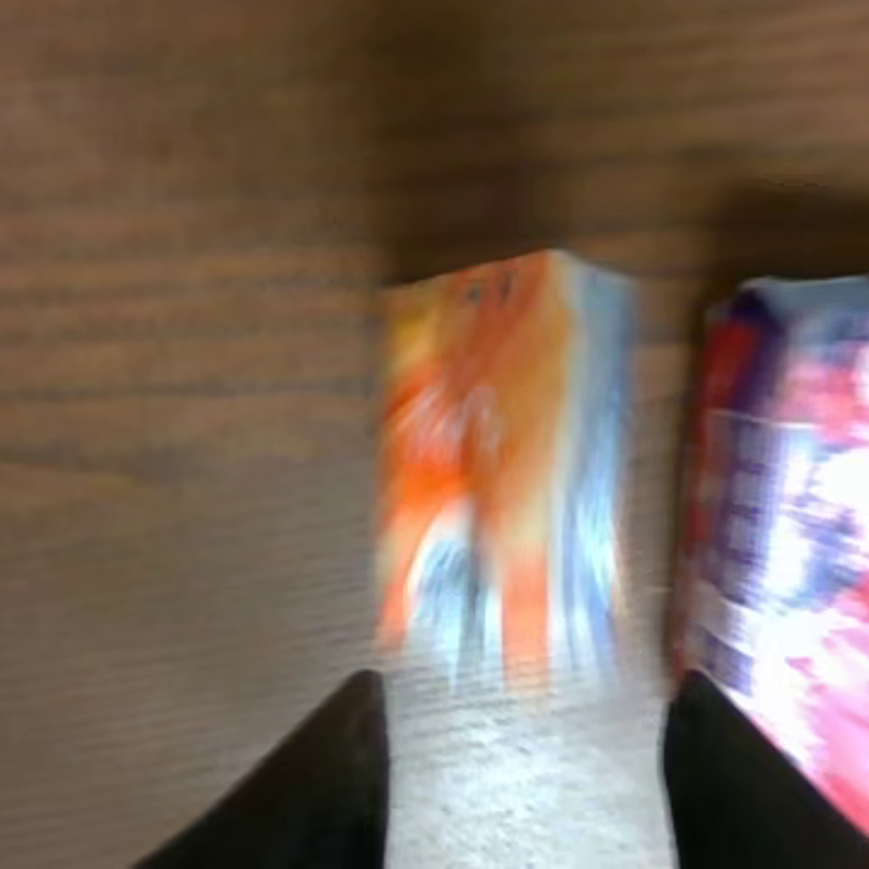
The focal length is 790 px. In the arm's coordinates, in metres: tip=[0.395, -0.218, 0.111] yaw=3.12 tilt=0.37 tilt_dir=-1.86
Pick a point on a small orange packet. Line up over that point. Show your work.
Small orange packet: at (515, 382)
Spot straight below the gripper: (481, 553)
Gap right in the image ≈ 0.007 m
Gap up in the image ≈ 0.038 m
Image right, in the arm's axes = (cos(yaw), sin(yaw)) = (cos(3.12), sin(3.12)) = (-1.000, 0.022)
Image up, in the arm's axes = (-sin(yaw), cos(yaw)) = (-0.022, -1.000)
Move = gap right × image right + gap up × image up = 0.007 × (-1.000, 0.022) + 0.038 × (-0.022, -1.000) = (-0.008, -0.038) m
Target = tip + move = (0.395, -0.218) + (-0.008, -0.038) = (0.387, -0.256) m
Length of the move = √((-0.008)² + (-0.038)²) = 0.039 m
Lined up already (within 0.02 m)? 0.039 ≥ 0.02, so no
